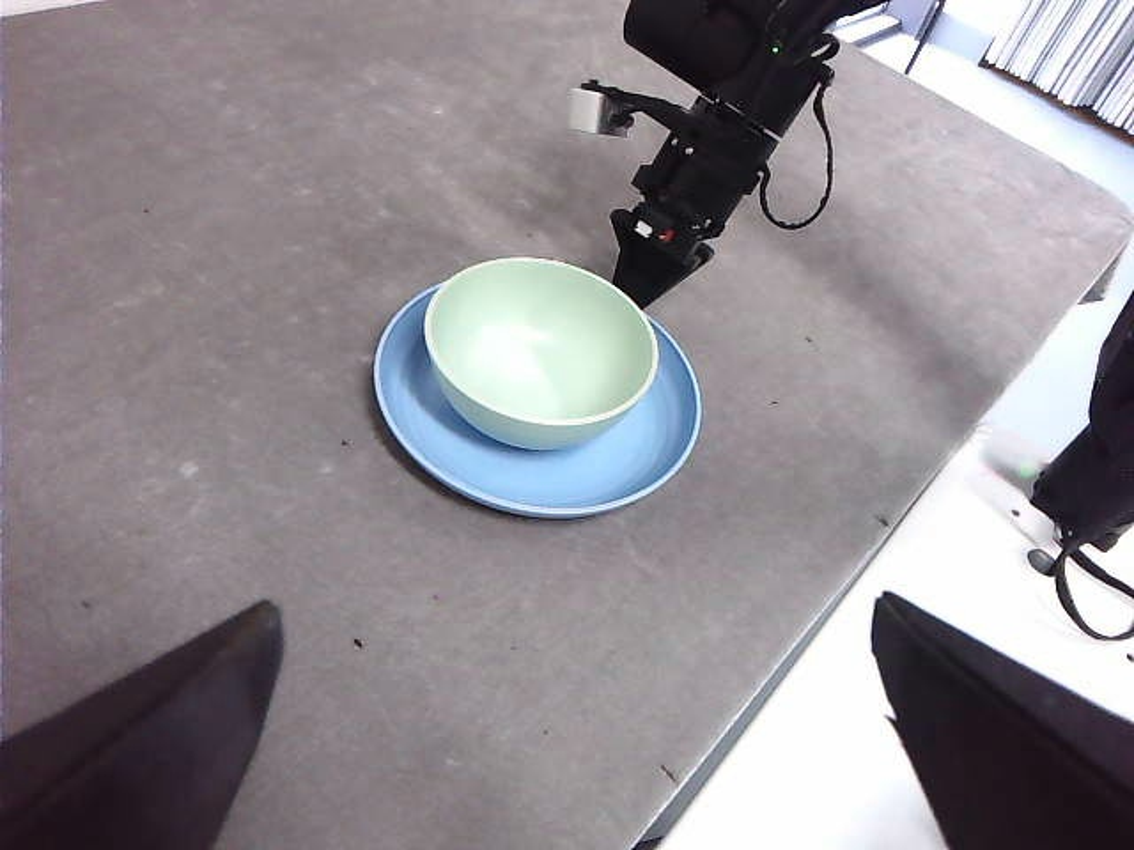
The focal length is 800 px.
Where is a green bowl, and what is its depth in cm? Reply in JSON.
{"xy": [541, 349], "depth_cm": 52.1}
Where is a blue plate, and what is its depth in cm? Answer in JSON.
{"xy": [596, 477], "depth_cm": 47.0}
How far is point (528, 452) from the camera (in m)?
0.474
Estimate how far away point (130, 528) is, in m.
0.401
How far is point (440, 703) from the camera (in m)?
0.376
